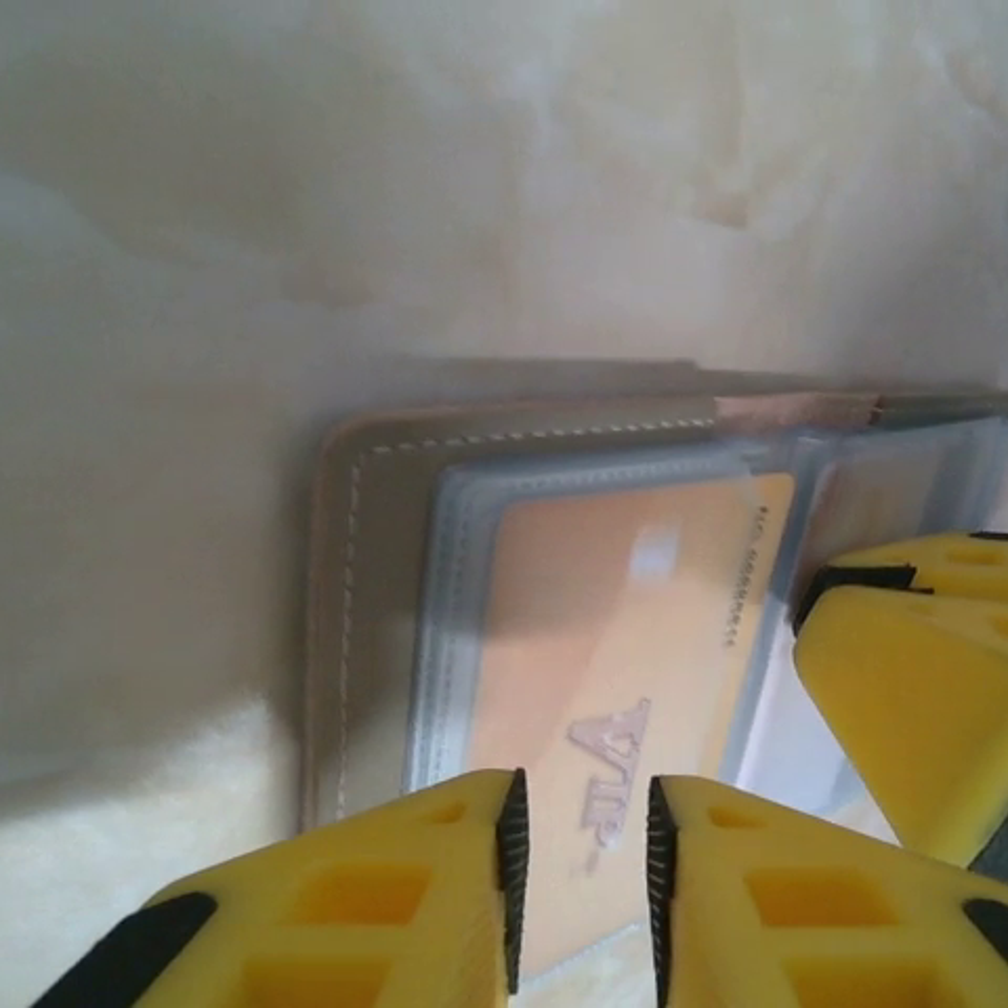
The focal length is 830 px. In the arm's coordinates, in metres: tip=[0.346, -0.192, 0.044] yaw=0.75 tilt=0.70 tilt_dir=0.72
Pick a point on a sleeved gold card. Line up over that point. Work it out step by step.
Sleeved gold card: pixel (599, 631)
Where the gripper would land: (490, 719)
Gap right in the picture ≈ 0.018 m
Gap up in the picture ≈ 0.006 m
Picture right, in the arm's axes = (cos(yaw), sin(yaw)) = (cos(0.75), sin(0.75)) = (0.732, 0.682)
Picture up, in the arm's axes = (-sin(yaw), cos(yaw)) = (-0.682, 0.732)
Move = gap right * picture right + gap up * picture up = 0.018 * (0.732, 0.682) + 0.006 * (-0.682, 0.732) = (0.009, 0.017) m
Goal = tip + move = (0.346, -0.192) + (0.009, 0.017) = (0.355, -0.175) m
Distance to move = sqrt(0.009^2 + 0.017^2) = 0.019 m
Lined up before the move (within 0.02 m)? 0.019 < 0.02, so yes
